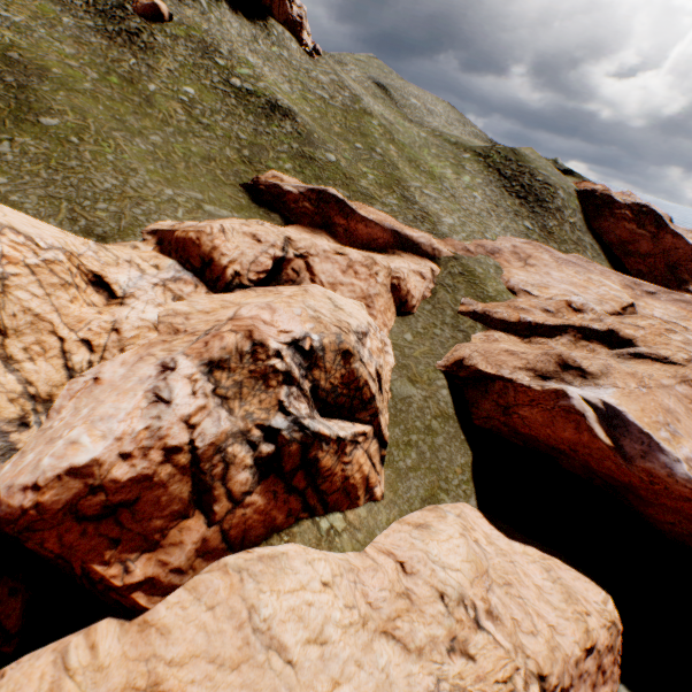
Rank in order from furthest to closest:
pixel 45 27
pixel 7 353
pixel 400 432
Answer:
pixel 45 27 > pixel 400 432 > pixel 7 353

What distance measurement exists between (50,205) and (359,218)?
67.8 feet

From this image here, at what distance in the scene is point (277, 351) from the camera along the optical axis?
15.0 m

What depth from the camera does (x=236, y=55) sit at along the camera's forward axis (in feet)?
135

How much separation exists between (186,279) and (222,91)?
27.6 m

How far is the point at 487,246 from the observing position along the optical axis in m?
38.2

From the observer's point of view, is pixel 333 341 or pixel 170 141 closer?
pixel 333 341

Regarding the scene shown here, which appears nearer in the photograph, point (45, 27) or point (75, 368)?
point (75, 368)

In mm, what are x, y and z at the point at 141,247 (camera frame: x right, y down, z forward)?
(-11935, -5730, 21349)

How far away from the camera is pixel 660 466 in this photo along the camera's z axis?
746 inches

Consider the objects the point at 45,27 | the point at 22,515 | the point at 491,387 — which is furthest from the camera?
the point at 45,27

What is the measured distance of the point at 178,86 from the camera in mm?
34877

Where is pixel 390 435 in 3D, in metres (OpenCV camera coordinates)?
(2.54, 5.16, 21.25)

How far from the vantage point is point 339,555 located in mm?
14830

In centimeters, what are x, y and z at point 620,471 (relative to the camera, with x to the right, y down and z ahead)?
(1474, 679, 1998)

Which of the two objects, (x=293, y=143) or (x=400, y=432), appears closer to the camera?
(x=400, y=432)

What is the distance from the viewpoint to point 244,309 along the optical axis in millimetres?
17594

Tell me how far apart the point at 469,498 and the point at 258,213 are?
2560 cm

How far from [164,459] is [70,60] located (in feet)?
122

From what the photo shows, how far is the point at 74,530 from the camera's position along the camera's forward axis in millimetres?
10961

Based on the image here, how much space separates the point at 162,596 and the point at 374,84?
84.5 m

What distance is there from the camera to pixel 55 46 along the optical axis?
30874mm

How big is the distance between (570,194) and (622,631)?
181 feet
